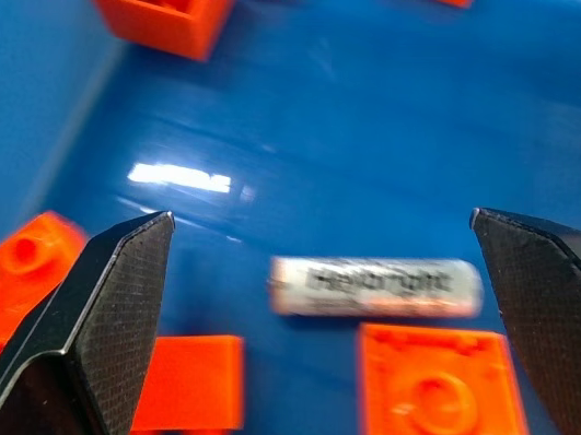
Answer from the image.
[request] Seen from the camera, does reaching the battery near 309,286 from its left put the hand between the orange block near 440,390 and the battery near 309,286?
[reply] No.
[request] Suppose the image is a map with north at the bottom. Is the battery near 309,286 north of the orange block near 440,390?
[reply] No.
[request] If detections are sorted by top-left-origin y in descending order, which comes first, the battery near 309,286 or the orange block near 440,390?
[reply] The orange block.
